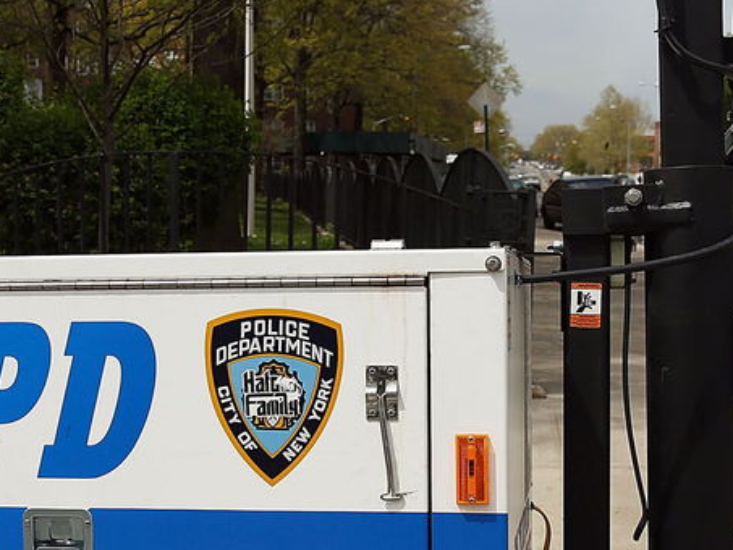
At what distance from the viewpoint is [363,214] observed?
692 inches

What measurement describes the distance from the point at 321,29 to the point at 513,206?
32.7 m

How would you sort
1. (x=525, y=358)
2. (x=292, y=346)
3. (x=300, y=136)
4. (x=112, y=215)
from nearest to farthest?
(x=292, y=346) < (x=525, y=358) < (x=112, y=215) < (x=300, y=136)

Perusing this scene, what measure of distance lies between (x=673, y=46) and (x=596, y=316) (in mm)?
633

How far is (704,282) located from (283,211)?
23.7 meters

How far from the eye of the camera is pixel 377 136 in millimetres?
58648

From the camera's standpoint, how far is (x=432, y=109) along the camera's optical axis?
67169 mm

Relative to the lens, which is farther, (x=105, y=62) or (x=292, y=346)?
(x=105, y=62)

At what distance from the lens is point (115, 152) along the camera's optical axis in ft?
43.1

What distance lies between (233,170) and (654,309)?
11512 mm

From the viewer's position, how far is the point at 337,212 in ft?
62.6

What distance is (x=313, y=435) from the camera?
2.86 m

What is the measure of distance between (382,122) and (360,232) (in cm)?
5682

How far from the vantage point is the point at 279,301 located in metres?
2.86

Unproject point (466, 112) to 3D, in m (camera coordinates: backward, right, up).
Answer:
(-80.55, 5.44, 8.74)

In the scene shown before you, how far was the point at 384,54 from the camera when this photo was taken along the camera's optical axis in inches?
1815

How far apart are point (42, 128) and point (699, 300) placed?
502 inches

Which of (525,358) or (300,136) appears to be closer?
(525,358)

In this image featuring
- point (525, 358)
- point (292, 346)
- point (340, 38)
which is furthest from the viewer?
point (340, 38)

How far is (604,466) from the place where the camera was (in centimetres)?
314

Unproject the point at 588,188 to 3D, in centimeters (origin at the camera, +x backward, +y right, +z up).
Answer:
(-314, 47, 18)

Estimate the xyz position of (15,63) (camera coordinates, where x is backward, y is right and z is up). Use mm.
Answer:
(-16324, -3862, 2305)

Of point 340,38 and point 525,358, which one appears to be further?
point 340,38
